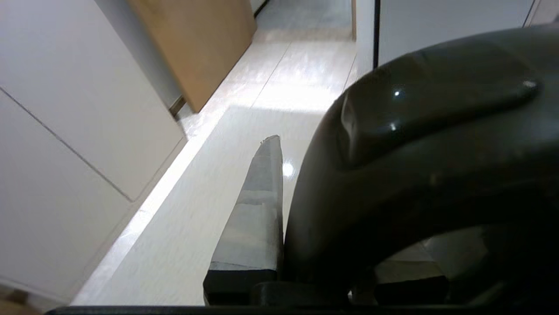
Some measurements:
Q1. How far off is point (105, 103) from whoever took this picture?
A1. 1.40 metres.

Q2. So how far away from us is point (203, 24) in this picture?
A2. 2.16 metres.

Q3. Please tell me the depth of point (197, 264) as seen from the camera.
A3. 0.43 metres.

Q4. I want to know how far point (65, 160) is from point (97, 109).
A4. 0.28 metres.

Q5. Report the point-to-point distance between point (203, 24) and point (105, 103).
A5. 1.12 metres.

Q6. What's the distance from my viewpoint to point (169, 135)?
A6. 1.86 metres.

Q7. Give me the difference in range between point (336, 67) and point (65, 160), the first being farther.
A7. 0.96 metres.

